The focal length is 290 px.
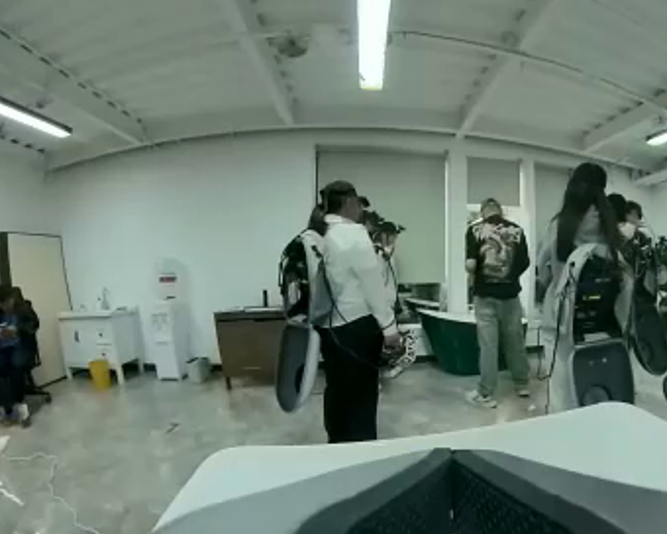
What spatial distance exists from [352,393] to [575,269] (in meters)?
1.165

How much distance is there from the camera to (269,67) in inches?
91.18

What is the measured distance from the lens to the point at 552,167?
124.40 inches

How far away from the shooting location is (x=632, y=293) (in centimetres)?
79.3

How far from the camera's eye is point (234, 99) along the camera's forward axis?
305.2cm

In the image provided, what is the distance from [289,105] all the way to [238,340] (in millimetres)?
2302

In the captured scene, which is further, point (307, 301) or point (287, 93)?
point (287, 93)

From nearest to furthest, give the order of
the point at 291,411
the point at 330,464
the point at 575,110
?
the point at 330,464
the point at 291,411
the point at 575,110

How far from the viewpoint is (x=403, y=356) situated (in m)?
1.310

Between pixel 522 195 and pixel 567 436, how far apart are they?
11.016 ft

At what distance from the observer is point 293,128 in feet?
11.202

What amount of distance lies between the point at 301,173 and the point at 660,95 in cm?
372.7

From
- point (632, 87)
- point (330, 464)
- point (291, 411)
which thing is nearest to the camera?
point (330, 464)

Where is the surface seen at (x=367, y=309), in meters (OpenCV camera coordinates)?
(0.153, 0.194, 1.379)

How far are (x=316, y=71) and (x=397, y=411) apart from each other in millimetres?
2946

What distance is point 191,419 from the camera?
2.239m

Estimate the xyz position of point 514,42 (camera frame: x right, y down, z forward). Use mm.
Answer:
(1128, -1700, 1639)

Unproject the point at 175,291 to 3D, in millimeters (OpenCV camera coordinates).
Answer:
(-1765, 232, 3398)

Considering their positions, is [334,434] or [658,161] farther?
[658,161]

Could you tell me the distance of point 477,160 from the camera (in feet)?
10.736

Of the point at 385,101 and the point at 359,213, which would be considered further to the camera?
the point at 385,101

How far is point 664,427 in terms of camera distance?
0.447 meters

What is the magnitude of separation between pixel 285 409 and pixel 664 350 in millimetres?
2109
